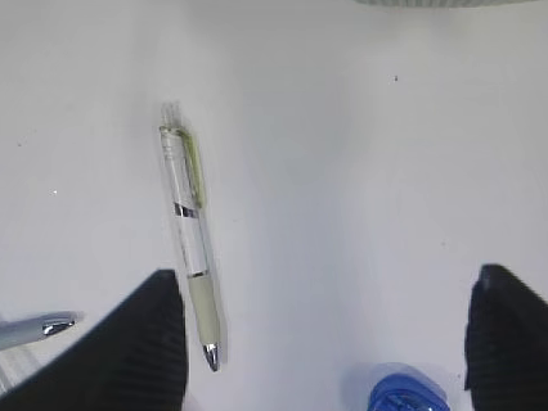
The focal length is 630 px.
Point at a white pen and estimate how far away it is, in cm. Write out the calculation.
Pixel: (178, 145)
Edge pixels: (172, 104), (217, 370)
Size in pixels = sqrt((217 - 172)^2 + (370 - 104)^2) = 270 px
Real size: about 15.0 cm
Depth = focal length * real size / size in pixels = 630 * 15.0 / 270 = 35.0 cm
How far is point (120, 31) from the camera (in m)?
0.360
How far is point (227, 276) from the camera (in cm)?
35.5
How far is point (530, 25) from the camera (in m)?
0.332
